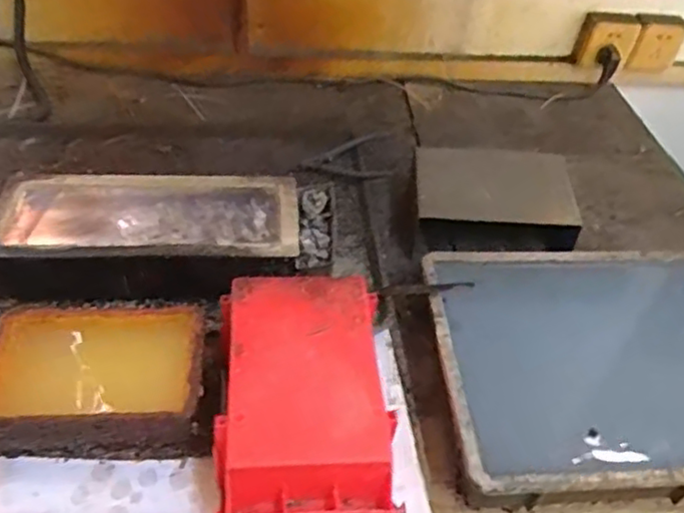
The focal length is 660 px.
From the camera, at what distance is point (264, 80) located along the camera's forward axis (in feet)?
3.83

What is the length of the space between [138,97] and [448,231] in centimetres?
59.1

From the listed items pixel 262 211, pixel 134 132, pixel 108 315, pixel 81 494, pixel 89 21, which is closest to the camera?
pixel 81 494

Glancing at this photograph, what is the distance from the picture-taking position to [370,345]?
2.002ft

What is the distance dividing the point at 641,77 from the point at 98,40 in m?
0.99

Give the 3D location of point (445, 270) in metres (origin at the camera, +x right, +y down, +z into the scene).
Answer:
(0.123, 0.016, 0.788)

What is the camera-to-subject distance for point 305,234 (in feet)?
2.53

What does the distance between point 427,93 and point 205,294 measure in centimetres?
63.5

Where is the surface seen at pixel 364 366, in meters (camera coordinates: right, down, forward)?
(0.020, 0.099, 0.595)

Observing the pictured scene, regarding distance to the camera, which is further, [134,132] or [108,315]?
[134,132]

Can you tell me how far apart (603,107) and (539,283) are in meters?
0.56

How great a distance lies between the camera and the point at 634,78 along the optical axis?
124.2 cm

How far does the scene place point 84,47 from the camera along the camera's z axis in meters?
1.13

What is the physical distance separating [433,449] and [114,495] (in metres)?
0.32

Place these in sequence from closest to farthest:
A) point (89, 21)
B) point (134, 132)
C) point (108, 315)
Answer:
point (108, 315) < point (134, 132) < point (89, 21)

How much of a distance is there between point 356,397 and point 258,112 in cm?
69.9

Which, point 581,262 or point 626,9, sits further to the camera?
point 626,9

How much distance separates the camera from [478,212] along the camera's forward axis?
840 mm

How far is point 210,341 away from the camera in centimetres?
73.6

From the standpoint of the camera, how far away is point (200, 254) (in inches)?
28.70

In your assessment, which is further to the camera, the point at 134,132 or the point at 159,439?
the point at 134,132

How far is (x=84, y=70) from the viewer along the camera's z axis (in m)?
1.14

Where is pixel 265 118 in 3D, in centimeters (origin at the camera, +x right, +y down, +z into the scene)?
(-13.3, -24.0, 115.1)
